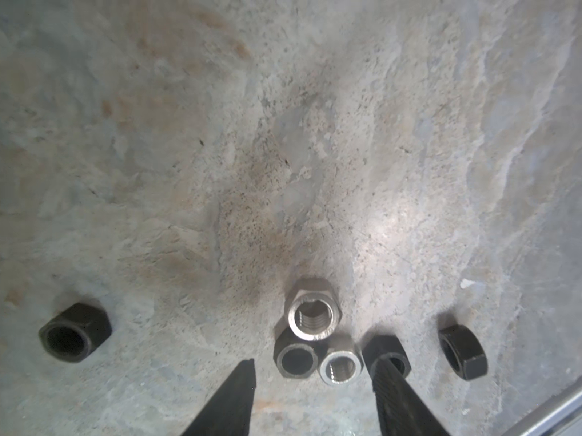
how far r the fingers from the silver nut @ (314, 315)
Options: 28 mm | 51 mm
28 mm

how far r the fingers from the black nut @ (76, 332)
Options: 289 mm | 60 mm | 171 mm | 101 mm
101 mm

